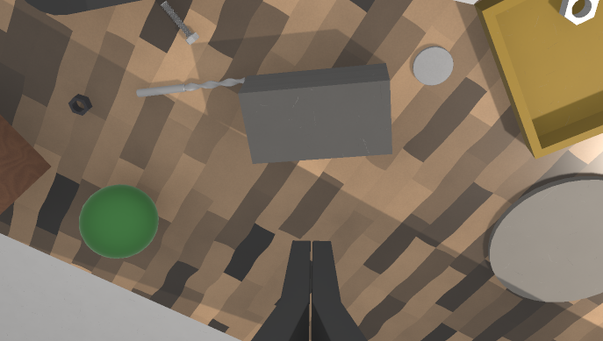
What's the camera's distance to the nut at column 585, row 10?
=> about 8.2 in
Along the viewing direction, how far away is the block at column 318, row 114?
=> about 8.9 in
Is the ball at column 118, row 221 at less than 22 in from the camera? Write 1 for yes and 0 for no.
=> 1
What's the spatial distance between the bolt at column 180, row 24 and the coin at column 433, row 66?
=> about 5.0 in
